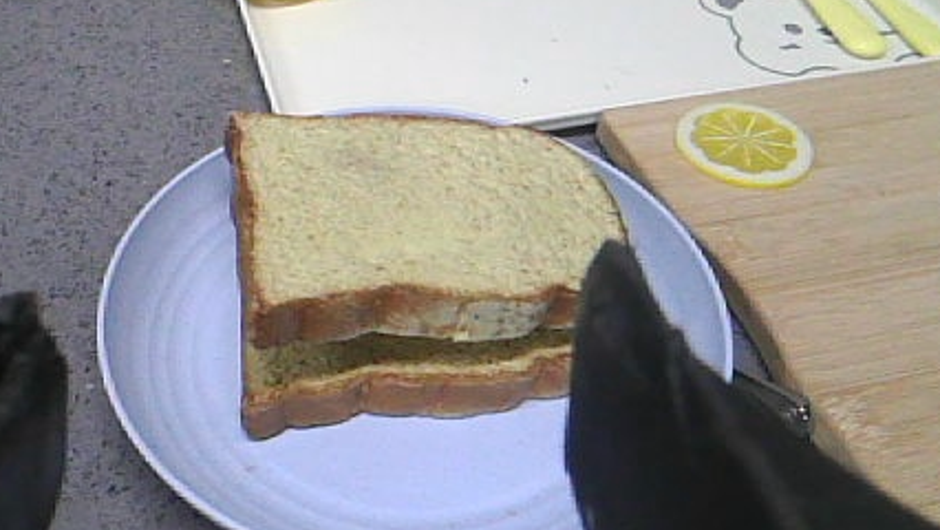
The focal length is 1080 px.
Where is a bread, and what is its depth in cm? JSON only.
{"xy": [418, 250], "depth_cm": 36.6}
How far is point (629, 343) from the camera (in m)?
0.101
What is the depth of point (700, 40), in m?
0.578
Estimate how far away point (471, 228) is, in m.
0.380
